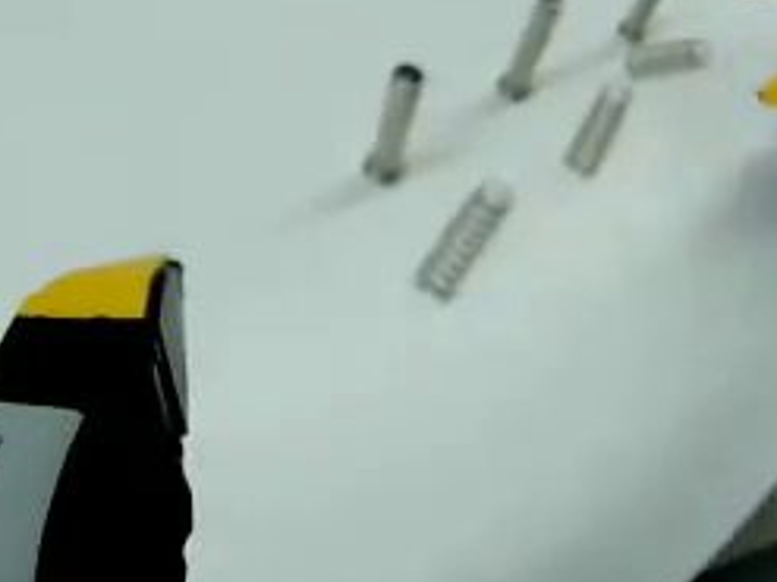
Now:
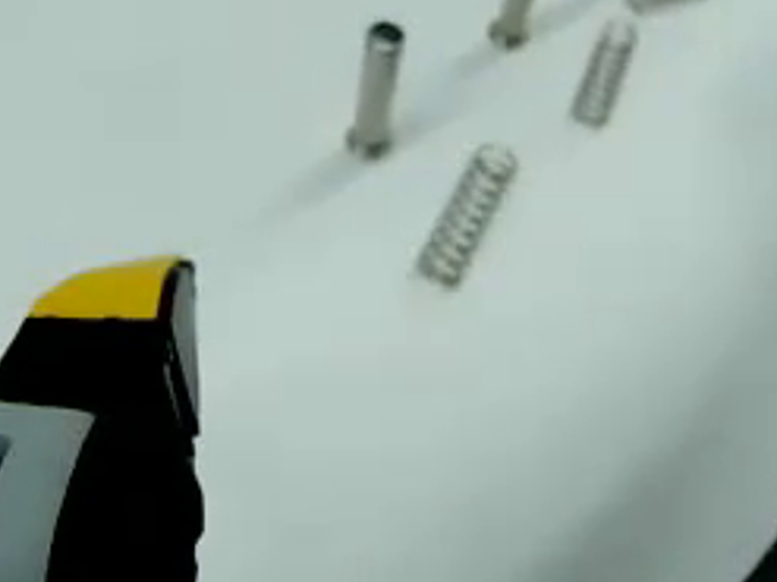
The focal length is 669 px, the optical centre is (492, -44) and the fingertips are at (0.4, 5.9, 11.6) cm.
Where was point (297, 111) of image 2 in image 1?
[316, 137]
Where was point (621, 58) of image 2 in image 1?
[615, 116]
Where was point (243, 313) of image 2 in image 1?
[259, 307]
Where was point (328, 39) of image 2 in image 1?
[354, 76]
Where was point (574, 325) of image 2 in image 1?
[554, 345]
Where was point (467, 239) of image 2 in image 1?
[462, 261]
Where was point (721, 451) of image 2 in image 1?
[702, 479]
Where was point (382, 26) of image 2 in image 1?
[405, 68]
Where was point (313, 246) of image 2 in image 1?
[326, 256]
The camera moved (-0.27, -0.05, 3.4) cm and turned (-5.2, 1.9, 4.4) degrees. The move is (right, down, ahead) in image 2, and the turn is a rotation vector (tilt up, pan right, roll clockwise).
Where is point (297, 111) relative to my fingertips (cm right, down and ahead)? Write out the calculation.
Match in image 1: (316, 137)
Lens distortion: too large to triangulate
Depth by eye ≈ 23.4 cm
Right of the camera ≈ -7.2 cm
Down from the camera ≈ 5.7 cm
From the fingertips = (right, down, depth) − fingertips = (-7.2, 5.7, 23.4) − (0.4, 5.9, 11.6) = (-7.6, -0.2, 11.8) cm
Between the fingers? no
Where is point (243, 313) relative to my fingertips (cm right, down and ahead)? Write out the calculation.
Match in image 1: (259, 307)
Lens distortion: large, but it mostly cancels out here
Without the rotation = (259, 307) rotated by (5.2, -1.9, -4.4) degrees = (269, 253)
Disparity in y = 253 − 313 = -60 px
Pixels from centre = 253 − (-44) = 297 px
Depth = (focal length × move down − pixels from centre × move ahead) / disparity = (669 × (-0.05) − 297 × 3.4) / (-60) = (-33.45 − 1009.8) / (-60) = -1043.25 / (-60) = 17.4 cm
Right of the camera ≈ -7.6 cm
Down from the camera ≈ 11.0 cm
From the fingertips = (right, down, depth) − fingertips = (-7.6, 11.0, 17.4) − (0.4, 5.9, 11.6) = (-8.0, 5.1, 5.8) cm
Between the fingers? no
